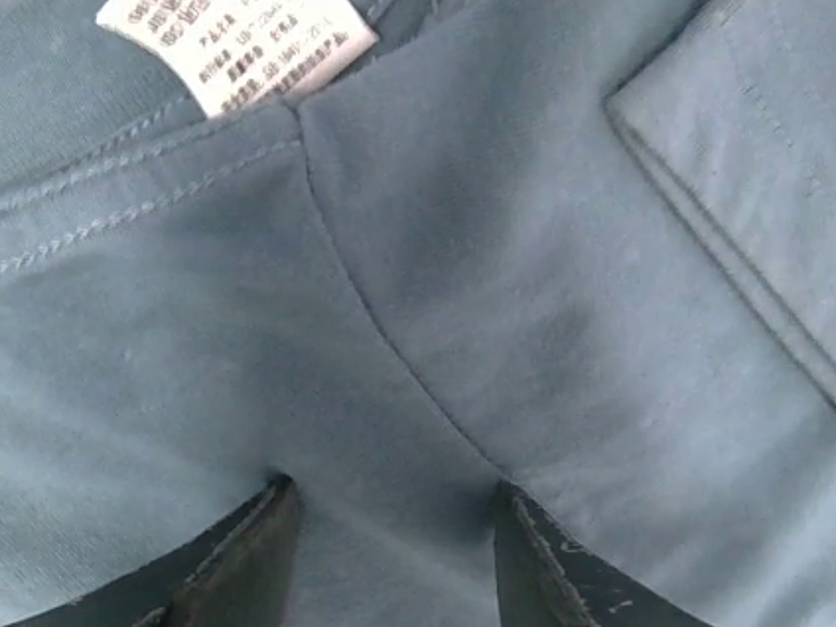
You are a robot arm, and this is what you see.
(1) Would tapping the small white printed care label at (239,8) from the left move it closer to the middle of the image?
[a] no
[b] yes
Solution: [b]
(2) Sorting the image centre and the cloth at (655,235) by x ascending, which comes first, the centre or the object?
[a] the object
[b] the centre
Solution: [b]
